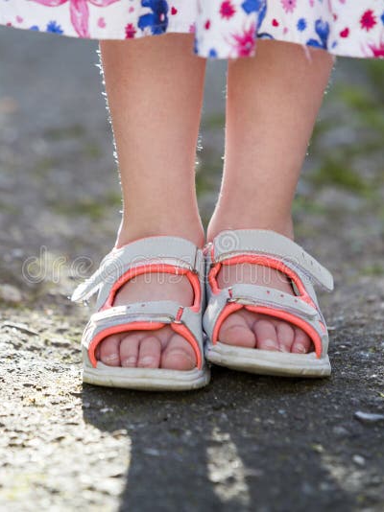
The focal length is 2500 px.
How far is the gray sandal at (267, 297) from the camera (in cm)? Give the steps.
Edge pixels: (269, 230), (269, 375)
Actual size ≈ 8.2 cm
Apparent size = 375 − 230 = 145 px
Distance = focal length × actual size / apparent size = 2500 × 8.2 / 145 = 141.4 cm
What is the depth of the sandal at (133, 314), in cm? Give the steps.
Edge pixels: (148, 237), (148, 390)
Actual size ≈ 8.7 cm
Apparent size = 390 − 237 = 153 px
Distance = focal length × actual size / apparent size = 2500 × 8.7 / 153 = 142.2 cm
